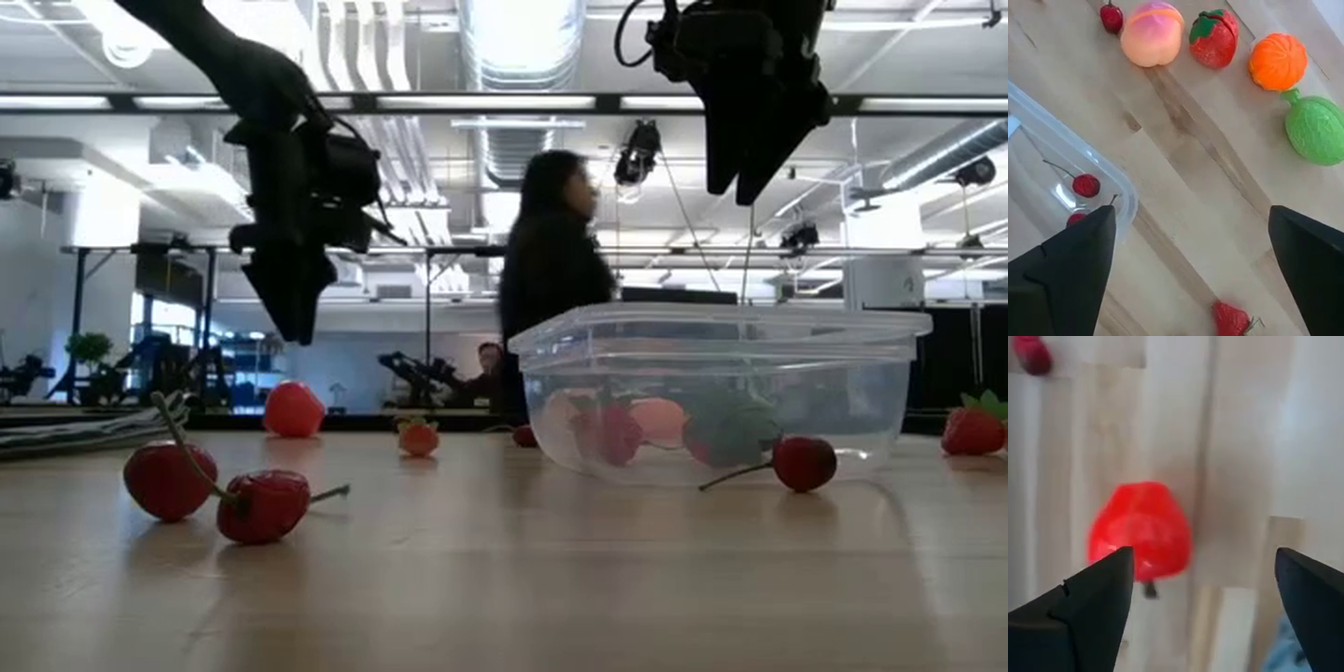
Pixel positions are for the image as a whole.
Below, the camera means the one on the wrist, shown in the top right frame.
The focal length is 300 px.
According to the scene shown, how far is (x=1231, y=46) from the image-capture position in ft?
0.876

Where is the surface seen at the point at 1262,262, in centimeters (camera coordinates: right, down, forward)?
(8.6, 9.5, 30.5)

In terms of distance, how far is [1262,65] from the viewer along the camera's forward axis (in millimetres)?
276

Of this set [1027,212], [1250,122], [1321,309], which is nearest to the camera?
[1321,309]

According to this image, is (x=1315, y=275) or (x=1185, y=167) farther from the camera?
(x=1185, y=167)

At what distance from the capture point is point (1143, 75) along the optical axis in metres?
0.287

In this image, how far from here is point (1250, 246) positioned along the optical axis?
303 millimetres

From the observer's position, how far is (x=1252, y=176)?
0.303 m

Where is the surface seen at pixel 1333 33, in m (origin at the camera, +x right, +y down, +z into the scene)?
(0.165, -0.141, 0.317)

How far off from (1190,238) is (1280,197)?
10.1cm

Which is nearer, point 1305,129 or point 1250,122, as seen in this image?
point 1305,129

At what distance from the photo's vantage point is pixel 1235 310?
0.287m

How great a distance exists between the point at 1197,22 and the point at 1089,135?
0.140 metres

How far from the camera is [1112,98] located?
283mm

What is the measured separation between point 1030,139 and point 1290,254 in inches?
9.80

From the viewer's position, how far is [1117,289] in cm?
28.4
